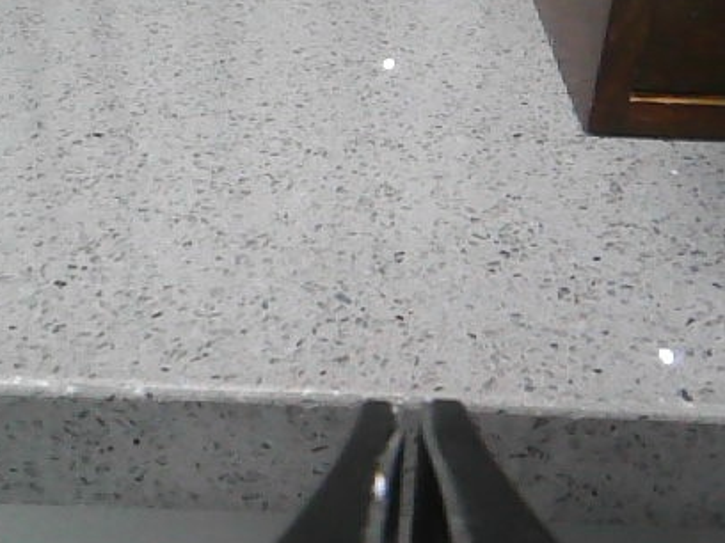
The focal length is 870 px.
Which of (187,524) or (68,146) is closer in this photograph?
(187,524)

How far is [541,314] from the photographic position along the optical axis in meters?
0.213

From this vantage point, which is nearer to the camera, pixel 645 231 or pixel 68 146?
pixel 645 231

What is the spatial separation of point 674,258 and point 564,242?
0.096ft

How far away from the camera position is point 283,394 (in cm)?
19.6

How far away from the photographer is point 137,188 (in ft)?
0.834

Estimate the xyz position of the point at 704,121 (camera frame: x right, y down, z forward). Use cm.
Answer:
(10.9, -4.8, 27.1)

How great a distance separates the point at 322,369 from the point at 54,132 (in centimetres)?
13.4

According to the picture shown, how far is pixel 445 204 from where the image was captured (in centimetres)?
24.8

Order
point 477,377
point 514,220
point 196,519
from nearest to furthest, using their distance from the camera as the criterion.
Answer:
1. point 477,377
2. point 196,519
3. point 514,220

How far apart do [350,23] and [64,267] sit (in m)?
0.171

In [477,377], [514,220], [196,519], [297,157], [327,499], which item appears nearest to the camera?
[327,499]

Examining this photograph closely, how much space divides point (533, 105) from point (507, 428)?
138mm

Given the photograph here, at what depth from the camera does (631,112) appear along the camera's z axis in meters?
0.271

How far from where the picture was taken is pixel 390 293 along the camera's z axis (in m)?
0.219

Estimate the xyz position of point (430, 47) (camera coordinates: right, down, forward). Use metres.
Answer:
(0.026, -0.087, 0.332)

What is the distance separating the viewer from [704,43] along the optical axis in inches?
10.09

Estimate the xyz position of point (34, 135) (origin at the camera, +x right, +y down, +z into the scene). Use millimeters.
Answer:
(-101, -42, 277)

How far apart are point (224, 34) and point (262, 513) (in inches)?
7.63

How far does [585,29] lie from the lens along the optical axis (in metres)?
0.280

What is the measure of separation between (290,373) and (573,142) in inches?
5.10

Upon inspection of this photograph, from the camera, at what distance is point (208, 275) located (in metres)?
0.225

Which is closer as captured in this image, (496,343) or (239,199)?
(496,343)
